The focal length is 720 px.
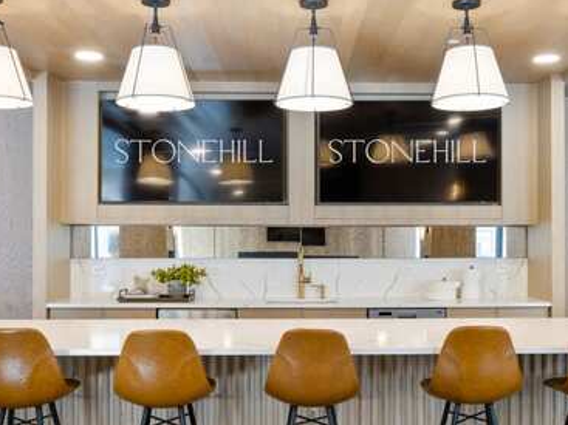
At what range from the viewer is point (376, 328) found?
12.0ft

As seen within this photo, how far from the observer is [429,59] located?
4854 mm

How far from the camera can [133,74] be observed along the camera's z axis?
10.5 feet

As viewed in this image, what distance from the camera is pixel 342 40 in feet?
14.4

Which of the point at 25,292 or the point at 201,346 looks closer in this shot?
the point at 201,346

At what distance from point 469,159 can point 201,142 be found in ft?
6.82

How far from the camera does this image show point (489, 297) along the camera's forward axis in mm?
5648

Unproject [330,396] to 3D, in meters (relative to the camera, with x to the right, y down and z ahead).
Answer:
(0.20, 0.78, 3.03)

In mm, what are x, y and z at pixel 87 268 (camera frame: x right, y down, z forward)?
(-1545, 442, 5756)

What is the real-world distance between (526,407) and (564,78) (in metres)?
2.64

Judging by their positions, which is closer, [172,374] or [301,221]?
[172,374]

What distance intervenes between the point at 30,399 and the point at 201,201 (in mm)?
2726

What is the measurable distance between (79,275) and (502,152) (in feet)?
11.3

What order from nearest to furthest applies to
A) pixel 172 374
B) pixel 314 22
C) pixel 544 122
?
pixel 172 374 → pixel 314 22 → pixel 544 122

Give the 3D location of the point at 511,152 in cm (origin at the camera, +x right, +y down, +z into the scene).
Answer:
(176, -47, 555)

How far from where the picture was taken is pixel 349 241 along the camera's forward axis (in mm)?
5725

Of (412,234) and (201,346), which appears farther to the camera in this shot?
(412,234)

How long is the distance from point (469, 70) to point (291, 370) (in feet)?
4.89

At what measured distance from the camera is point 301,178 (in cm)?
558

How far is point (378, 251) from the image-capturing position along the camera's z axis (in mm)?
5735

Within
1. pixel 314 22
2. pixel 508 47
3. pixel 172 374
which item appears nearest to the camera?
pixel 172 374

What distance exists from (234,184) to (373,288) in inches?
54.3

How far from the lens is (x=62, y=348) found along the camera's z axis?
3.18m
